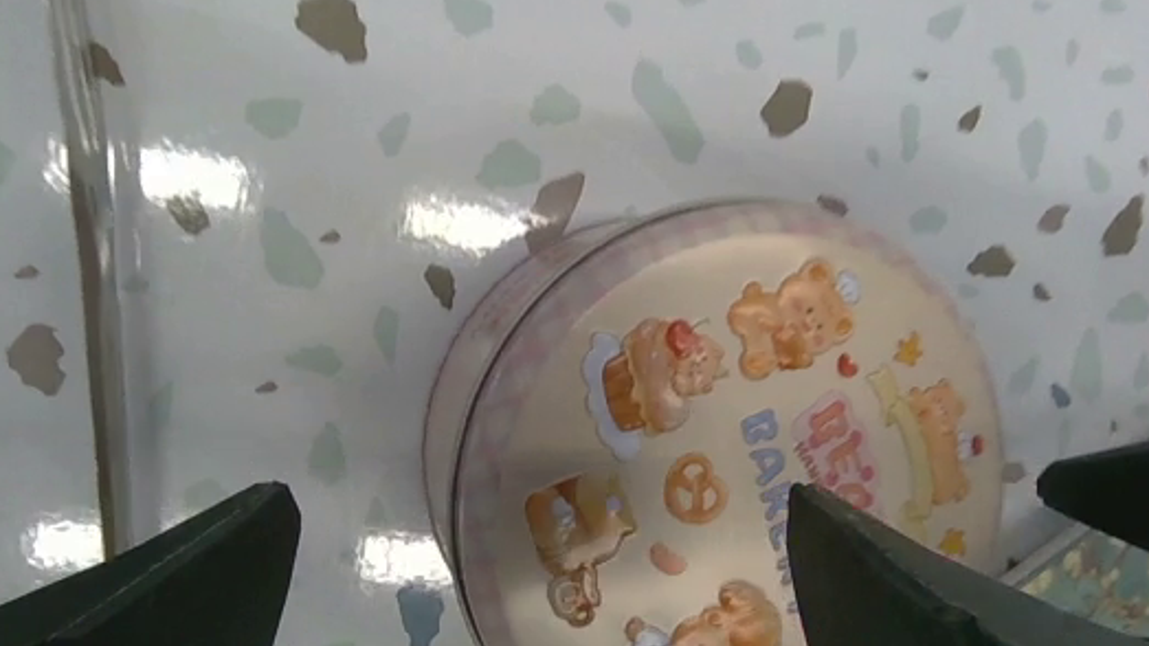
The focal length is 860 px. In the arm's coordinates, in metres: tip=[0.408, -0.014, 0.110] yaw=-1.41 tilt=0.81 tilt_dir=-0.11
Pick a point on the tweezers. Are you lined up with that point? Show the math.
Tweezers: at (91, 262)
Where the gripper would land, going straight down: (512, 475)
Offset right in the image ≈ -0.089 m
Offset up in the image ≈ 0.044 m
Image right, in the arm's axes = (cos(yaw), sin(yaw)) = (cos(-1.41), sin(-1.41)) = (0.160, -0.987)
Image up, in the arm's axes = (-sin(yaw), cos(yaw)) = (0.987, 0.160)
Move = offset right × image right + offset up × image up = -0.089 × (0.160, -0.987) + 0.044 × (0.987, 0.160) = (0.029, 0.095) m
Target = tip + move = (0.408, -0.014) + (0.029, 0.095) = (0.437, 0.081) m
Distance to move = √(0.029² + 0.095²) = 0.099 m
Lined up (within 0.02 m)? 0.099 ≥ 0.02, so no
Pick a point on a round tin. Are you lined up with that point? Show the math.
Round tin: at (748, 482)
Where the gripper would land, going straight down: (512, 475)
Offset right in the image ≈ 0.052 m
Offset up in the image ≈ -0.004 m
Image right, in the arm's axes = (cos(yaw), sin(yaw)) = (cos(-1.41), sin(-1.41)) = (0.160, -0.987)
Image up, in the arm's axes = (-sin(yaw), cos(yaw)) = (0.987, 0.160)
Move = offset right × image right + offset up × image up = 0.052 × (0.160, -0.987) + (-0.004) × (0.987, 0.160) = (0.004, -0.052) m
Target = tip + move = (0.408, -0.014) + (0.004, -0.052) = (0.412, -0.066) m
Distance to move = √(0.004² + (-0.052)²) = 0.052 m
Lined up (within 0.02 m)? 0.052 ≥ 0.02, so no
